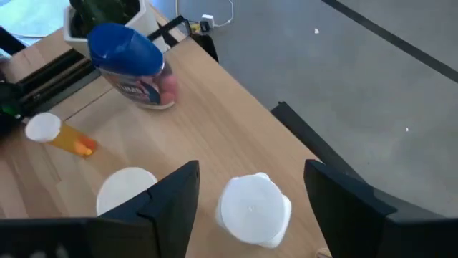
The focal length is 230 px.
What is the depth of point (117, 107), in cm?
27.8
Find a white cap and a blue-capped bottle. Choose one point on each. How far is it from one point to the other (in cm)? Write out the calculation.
White cap: pixel (44, 125), depth ≈ 20.2 cm
Blue-capped bottle: pixel (127, 58), depth ≈ 19.5 cm
Gap across the image ≈ 9.6 cm
Depth gap = 20.2 − 19.5 = 0.7 cm
Distance = √(gap across the image² + depth gap²) = √(9.6² + 0.7²) = 9.6 cm
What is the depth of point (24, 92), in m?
0.469
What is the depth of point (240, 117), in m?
0.256
